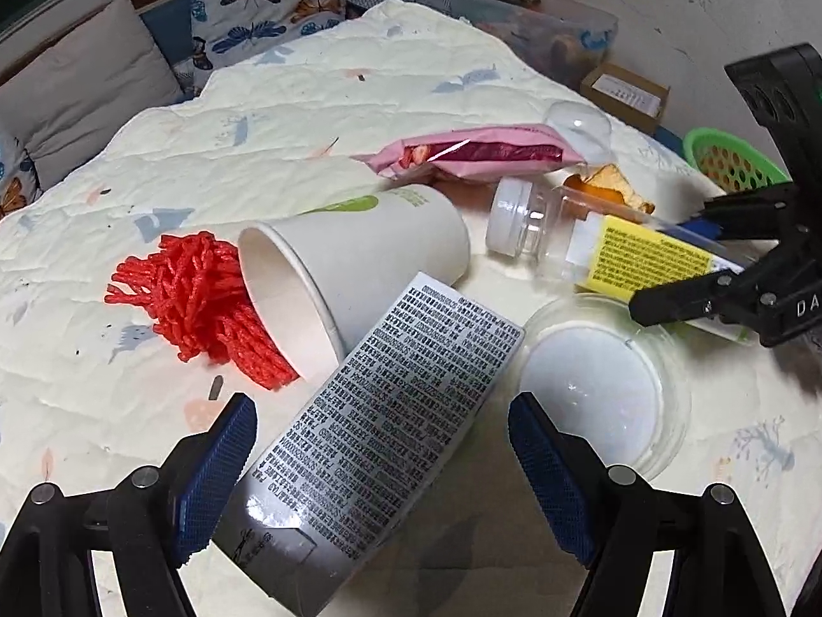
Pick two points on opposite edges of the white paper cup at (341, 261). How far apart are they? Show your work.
True span ≈ 9.9 cm
Endpoints: (261, 320), (437, 191)
Span in the image = √((437 - 261)² + (320 - 191)²) = 218 px
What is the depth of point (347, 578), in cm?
8.0
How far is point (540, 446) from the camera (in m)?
0.088
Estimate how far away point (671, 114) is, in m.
0.785
